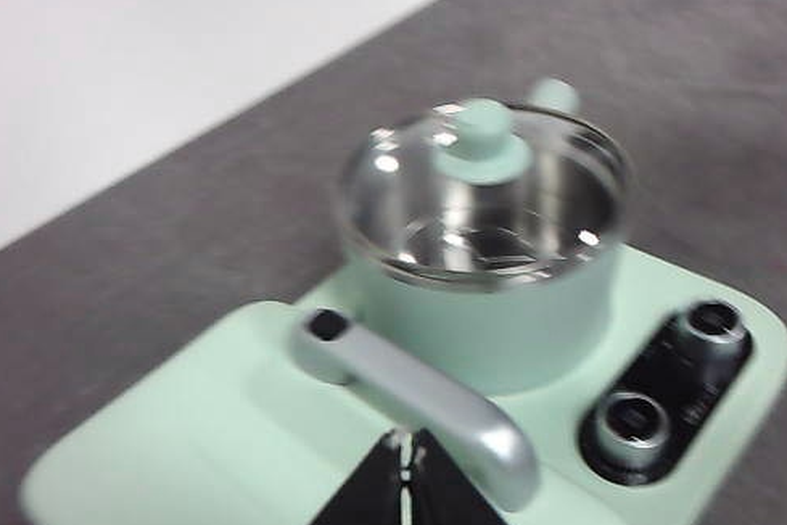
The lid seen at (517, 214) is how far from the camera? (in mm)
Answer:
I'd estimate 433 mm.
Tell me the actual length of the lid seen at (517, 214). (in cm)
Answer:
15.4 cm end to end.
